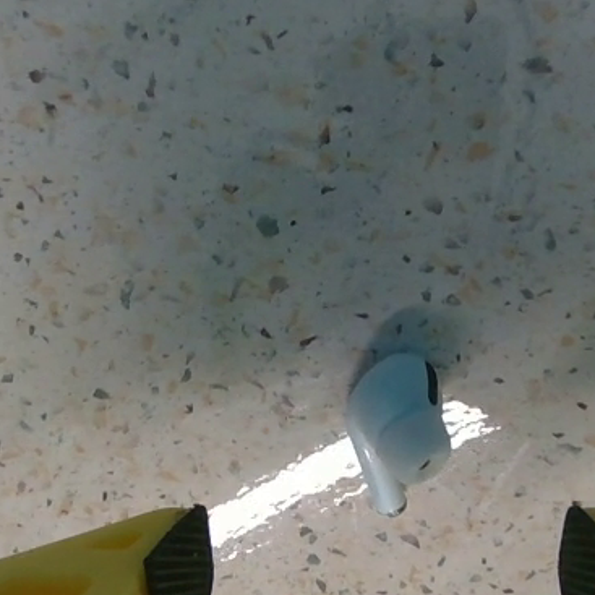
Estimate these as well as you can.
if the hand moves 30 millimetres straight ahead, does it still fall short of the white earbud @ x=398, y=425 No
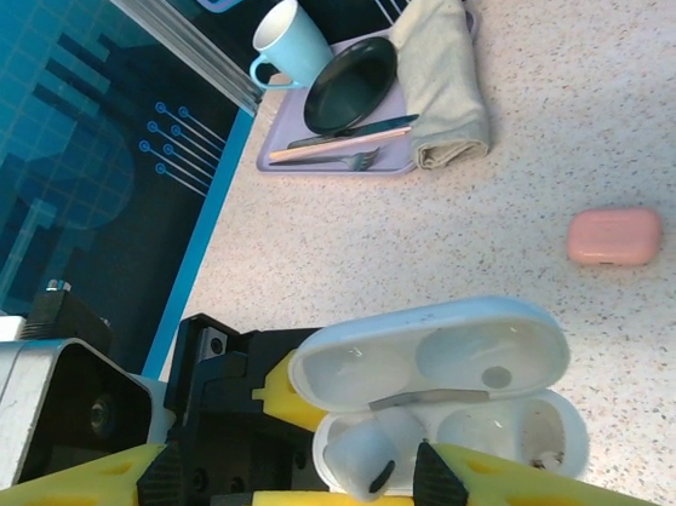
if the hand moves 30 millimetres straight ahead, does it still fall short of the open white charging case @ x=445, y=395 No
